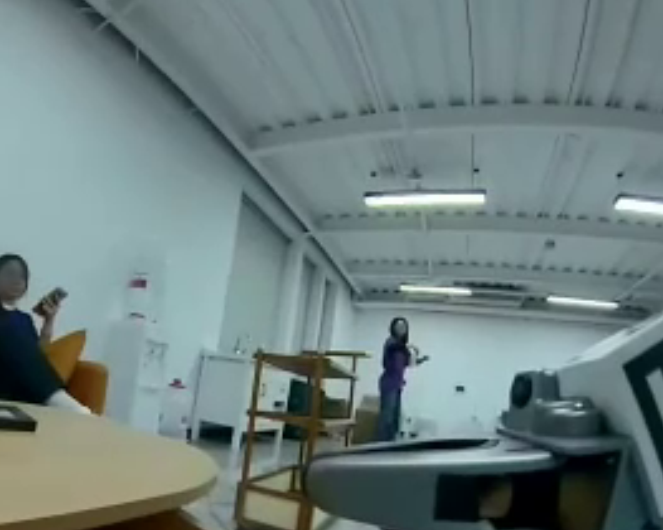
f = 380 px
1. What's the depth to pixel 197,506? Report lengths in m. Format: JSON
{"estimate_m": 1.27}
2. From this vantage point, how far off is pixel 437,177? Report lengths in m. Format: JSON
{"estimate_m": 4.14}
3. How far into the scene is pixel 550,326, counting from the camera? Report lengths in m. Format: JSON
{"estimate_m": 5.59}
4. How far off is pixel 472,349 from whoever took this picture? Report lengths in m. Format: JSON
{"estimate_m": 5.60}
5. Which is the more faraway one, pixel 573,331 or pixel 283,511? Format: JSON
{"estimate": "pixel 573,331"}
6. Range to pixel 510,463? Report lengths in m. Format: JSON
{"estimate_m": 0.12}
